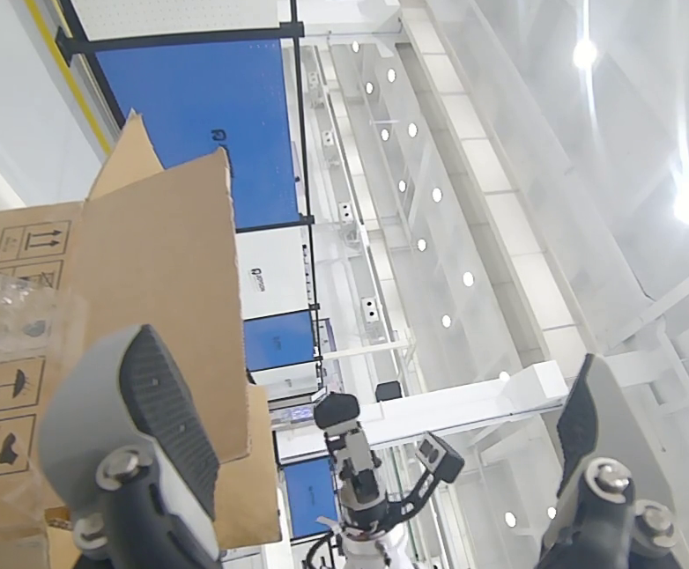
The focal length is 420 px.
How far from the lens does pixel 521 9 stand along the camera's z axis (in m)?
5.53

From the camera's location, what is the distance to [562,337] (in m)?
5.08

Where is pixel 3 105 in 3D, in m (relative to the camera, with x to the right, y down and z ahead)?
(-1.244, -0.652, 1.644)

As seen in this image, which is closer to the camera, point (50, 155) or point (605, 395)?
point (605, 395)

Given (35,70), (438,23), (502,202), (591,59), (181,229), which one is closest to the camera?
(181,229)

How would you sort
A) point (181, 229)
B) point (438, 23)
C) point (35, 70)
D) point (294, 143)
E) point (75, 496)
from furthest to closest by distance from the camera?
1. point (438, 23)
2. point (294, 143)
3. point (35, 70)
4. point (181, 229)
5. point (75, 496)

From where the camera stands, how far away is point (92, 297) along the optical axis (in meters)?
0.28

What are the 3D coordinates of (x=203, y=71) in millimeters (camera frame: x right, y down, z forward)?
(-745, -1119, 2396)

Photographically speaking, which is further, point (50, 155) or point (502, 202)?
point (502, 202)

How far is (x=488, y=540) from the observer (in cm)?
592.2

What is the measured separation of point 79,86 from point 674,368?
17.946 ft

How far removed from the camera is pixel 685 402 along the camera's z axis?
3.94m

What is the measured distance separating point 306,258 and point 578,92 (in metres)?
3.74

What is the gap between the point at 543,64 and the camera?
5.31m

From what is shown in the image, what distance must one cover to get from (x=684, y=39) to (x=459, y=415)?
425.5 centimetres

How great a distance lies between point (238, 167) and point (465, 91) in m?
4.97

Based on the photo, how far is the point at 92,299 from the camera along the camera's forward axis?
11.15 inches

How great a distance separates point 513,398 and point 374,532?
4.85 meters

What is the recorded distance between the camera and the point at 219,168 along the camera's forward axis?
31.7 cm

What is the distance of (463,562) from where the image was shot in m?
5.95

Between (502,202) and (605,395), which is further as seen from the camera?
(502,202)

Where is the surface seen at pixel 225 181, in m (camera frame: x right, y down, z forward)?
(-0.082, -0.070, 0.306)

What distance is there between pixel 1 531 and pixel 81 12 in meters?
2.55
